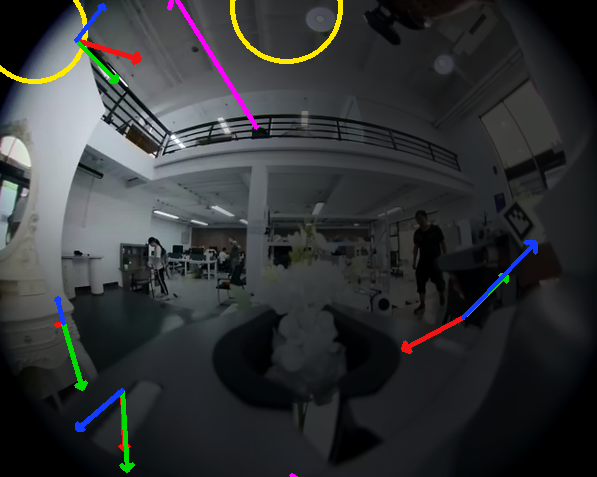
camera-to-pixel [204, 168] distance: 2.0m
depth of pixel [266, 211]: 2.1m
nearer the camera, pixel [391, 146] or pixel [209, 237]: Pixel [391, 146]
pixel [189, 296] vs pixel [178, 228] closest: Pixel [189, 296]
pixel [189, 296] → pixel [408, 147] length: 6.6m
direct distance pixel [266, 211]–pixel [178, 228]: 5.8m
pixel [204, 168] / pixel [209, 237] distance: 4.7m
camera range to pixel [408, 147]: 2.5m
